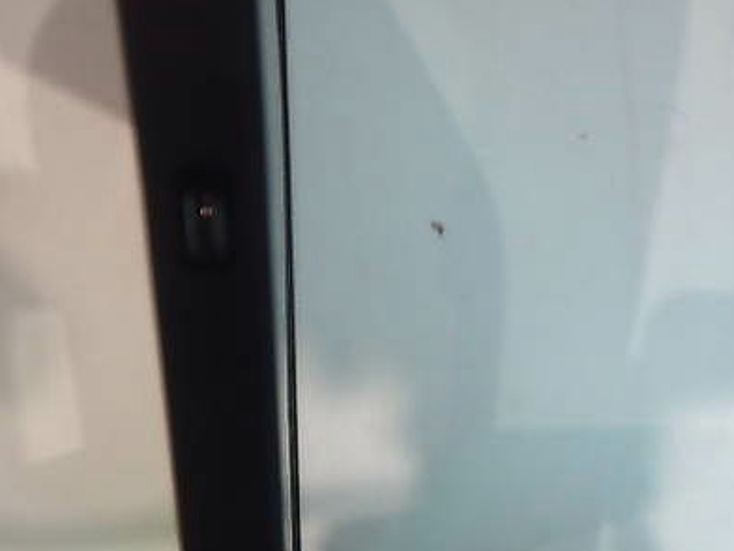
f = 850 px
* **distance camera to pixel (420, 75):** 137 millimeters
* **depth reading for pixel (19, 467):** 171 millimeters
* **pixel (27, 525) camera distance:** 177 millimeters
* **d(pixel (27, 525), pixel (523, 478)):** 103 millimeters
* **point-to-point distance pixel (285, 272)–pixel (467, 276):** 32 millimeters
